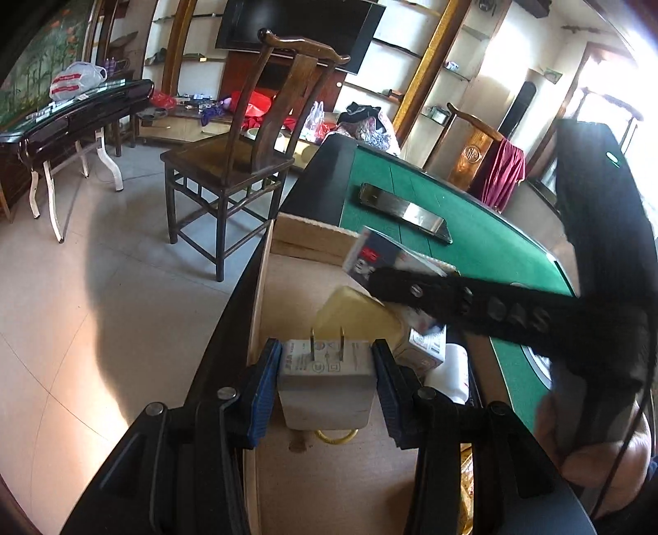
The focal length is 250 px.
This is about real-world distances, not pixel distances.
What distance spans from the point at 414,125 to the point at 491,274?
6.268 ft

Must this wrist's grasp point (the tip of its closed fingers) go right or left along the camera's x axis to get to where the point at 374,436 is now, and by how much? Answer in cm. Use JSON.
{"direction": "right", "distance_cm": 3.1}

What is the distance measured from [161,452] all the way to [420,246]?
0.344 metres

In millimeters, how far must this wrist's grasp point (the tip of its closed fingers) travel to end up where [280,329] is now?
51

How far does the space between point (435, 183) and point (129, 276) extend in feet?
4.118

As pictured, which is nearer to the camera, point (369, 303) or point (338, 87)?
point (369, 303)

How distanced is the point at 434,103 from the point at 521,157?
1.045 m

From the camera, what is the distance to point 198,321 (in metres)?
0.911

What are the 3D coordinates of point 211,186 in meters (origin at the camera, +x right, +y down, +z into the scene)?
(-0.385, -0.307, 0.746)

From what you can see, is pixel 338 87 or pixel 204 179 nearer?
pixel 204 179

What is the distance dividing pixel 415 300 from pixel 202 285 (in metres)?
1.076

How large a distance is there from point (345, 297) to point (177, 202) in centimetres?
148.2

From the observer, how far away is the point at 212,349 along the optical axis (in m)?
0.155

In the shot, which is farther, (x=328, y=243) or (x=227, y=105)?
(x=227, y=105)

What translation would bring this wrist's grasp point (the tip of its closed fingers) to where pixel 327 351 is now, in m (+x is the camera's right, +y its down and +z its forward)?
(0.001, -0.002, -0.020)

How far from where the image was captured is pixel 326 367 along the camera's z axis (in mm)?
102

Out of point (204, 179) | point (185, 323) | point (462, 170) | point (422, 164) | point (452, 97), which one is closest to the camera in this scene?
point (204, 179)

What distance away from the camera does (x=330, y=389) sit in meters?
0.102

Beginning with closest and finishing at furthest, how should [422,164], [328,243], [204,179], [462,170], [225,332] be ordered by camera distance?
[225,332] < [328,243] < [204,179] < [462,170] < [422,164]

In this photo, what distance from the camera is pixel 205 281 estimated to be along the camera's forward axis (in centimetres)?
103.5

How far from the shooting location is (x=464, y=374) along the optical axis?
15.5 cm

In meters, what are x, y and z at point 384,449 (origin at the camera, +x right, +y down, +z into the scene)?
(0.038, 0.112, 0.135)

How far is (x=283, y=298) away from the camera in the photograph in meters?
0.187

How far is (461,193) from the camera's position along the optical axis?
0.566m

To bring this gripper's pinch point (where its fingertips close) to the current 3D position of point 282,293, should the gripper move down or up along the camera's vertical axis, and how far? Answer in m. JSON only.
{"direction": "up", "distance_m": 0.023}

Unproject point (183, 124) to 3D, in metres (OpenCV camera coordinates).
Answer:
(-1.176, -1.256, 1.549)

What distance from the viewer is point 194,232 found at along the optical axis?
3.851 ft
